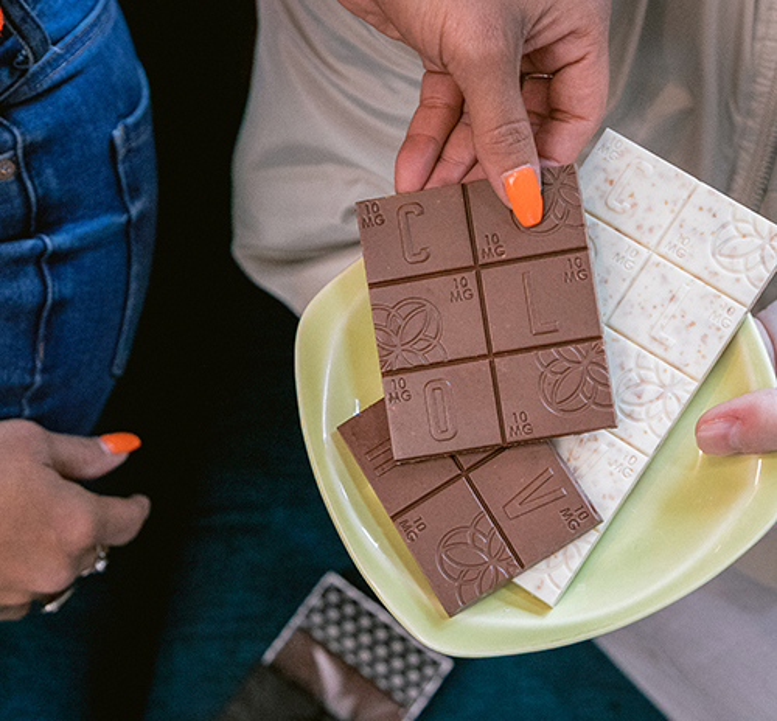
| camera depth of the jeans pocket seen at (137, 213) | 17.3 inches |
